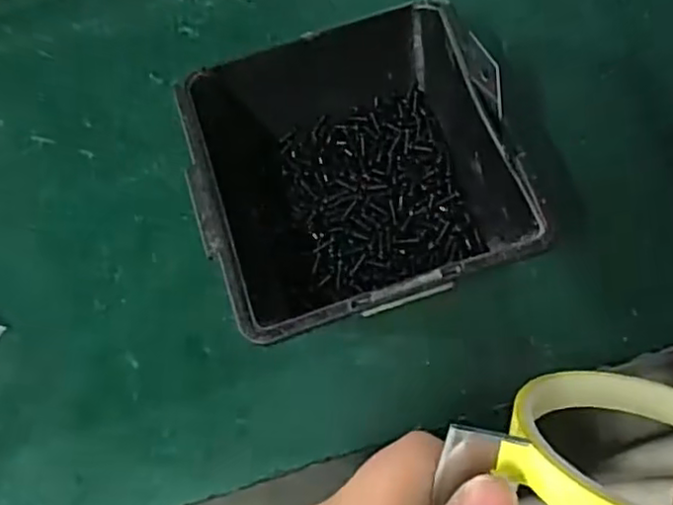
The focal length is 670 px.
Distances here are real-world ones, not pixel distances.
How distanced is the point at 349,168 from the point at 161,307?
106 mm

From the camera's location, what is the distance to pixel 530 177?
0.793ft

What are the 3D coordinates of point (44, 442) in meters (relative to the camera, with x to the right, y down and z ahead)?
(-0.123, 0.080, 0.291)

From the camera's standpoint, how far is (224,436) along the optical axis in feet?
0.935

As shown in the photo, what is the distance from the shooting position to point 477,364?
0.286 metres

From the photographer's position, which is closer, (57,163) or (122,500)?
(122,500)

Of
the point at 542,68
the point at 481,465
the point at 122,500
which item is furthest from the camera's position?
the point at 542,68

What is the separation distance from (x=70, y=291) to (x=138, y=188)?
57 millimetres

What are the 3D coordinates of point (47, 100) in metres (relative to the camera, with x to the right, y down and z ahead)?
(-0.146, -0.077, 0.345)

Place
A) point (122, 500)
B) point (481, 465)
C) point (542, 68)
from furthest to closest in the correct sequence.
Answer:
point (542, 68) → point (122, 500) → point (481, 465)

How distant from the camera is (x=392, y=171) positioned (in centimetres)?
30.2

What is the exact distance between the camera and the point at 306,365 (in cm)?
29.0

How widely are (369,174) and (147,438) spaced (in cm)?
14.9

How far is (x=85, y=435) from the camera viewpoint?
0.953 feet

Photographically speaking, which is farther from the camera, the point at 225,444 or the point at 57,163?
the point at 57,163

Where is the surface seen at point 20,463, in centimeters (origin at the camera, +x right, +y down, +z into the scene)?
(-13.1, 8.8, 28.7)

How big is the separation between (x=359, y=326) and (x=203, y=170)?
9.5cm

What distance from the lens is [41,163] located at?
333 mm

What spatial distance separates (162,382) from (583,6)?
0.905ft

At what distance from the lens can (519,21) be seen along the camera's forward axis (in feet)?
1.111

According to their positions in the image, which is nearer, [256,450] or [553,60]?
[256,450]

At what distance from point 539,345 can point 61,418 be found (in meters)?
0.207

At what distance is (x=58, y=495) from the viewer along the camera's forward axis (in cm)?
28.2
